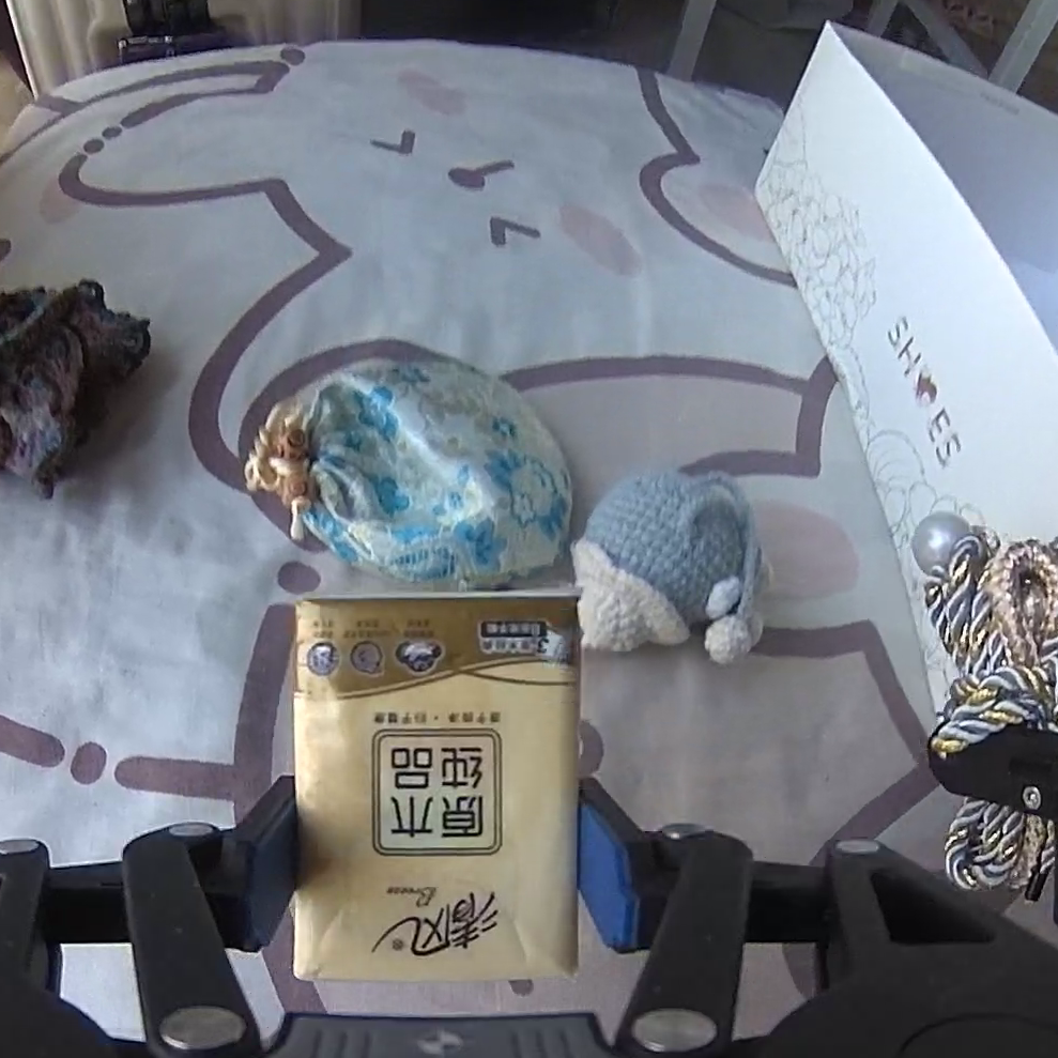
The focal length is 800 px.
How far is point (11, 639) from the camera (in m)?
0.253
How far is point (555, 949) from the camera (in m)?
0.122
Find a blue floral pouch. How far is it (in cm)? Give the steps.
Location: (428, 477)
Edges: (274, 410), (570, 528)
Span in the image = √((570 - 274)² + (528 - 410)²) = 319 px
True span ≈ 10.3 cm
Depth = focal length · true span / span in the image = 800 · 10.3 / 319 = 25.8 cm
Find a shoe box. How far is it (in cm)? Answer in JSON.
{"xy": [964, 280], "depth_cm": 21.7}
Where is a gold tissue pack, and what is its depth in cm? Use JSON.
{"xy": [437, 781], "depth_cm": 12.6}
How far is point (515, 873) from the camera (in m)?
0.124
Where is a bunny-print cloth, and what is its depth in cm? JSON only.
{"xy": [494, 184], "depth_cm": 34.3}
